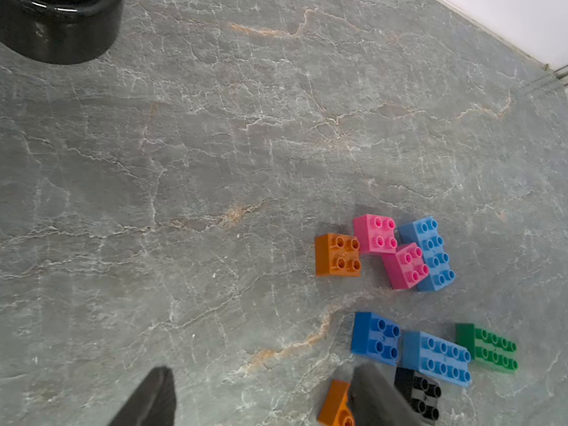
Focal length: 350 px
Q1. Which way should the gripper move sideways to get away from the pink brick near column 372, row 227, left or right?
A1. left

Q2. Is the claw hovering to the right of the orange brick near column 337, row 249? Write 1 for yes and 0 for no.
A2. 0

